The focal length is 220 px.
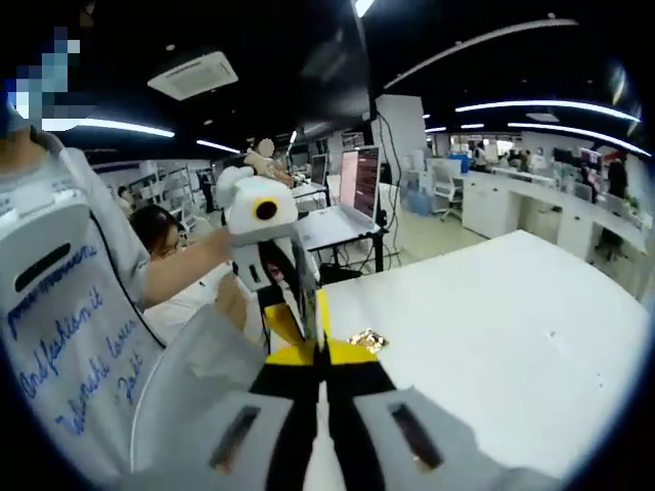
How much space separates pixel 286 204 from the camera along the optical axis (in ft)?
0.704

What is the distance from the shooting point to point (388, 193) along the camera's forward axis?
2.014 meters

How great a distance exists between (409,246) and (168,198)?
475.5cm

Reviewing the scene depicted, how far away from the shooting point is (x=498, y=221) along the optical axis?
1.929m

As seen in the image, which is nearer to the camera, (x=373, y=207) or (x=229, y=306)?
(x=373, y=207)

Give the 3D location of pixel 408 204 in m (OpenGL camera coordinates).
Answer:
(1.444, 0.712, -3.512)

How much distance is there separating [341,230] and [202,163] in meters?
5.405

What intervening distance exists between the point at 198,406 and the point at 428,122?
19.552 ft

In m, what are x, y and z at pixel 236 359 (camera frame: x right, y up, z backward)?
(-0.162, -0.209, -0.328)

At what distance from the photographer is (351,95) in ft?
1.333

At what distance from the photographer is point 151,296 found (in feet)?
0.921

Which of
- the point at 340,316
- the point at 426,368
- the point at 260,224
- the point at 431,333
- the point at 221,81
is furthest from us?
the point at 221,81

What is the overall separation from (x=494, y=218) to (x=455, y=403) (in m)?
2.597

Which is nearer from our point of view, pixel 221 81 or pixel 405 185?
pixel 221 81

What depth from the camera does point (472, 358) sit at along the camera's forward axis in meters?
0.293

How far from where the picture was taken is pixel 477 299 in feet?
1.434

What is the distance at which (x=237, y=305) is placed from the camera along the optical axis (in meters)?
0.721
